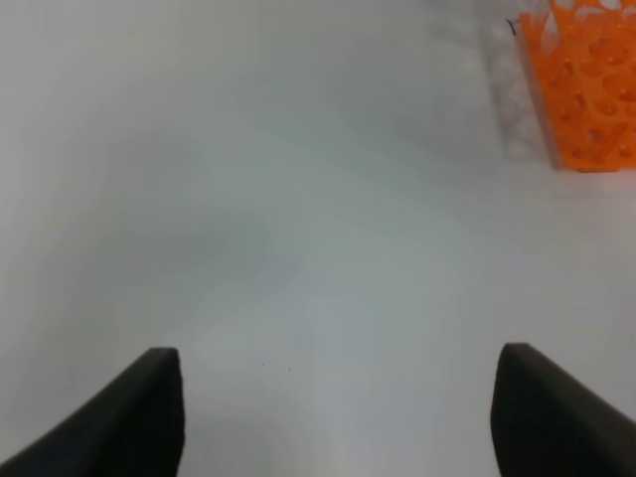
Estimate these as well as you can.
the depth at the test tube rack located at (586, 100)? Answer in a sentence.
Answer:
The test tube rack located at (586, 100) has a depth from the camera of 414 millimetres.
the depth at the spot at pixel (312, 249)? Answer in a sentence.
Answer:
The spot at pixel (312, 249) has a depth from the camera of 405 millimetres.
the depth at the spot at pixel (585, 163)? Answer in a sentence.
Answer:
The spot at pixel (585, 163) has a depth from the camera of 438 millimetres.
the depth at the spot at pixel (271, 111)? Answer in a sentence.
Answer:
The spot at pixel (271, 111) has a depth from the camera of 467 millimetres.
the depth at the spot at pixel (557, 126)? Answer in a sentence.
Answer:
The spot at pixel (557, 126) has a depth from the camera of 451 millimetres.
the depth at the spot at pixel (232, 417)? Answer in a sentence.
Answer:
The spot at pixel (232, 417) has a depth from the camera of 347 millimetres.
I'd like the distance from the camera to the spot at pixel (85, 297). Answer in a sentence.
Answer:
Relative to the camera, the spot at pixel (85, 297) sits at a depth of 382 millimetres.
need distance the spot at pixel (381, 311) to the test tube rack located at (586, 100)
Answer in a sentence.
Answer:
The straight-line distance between the spot at pixel (381, 311) and the test tube rack located at (586, 100) is 202 millimetres.
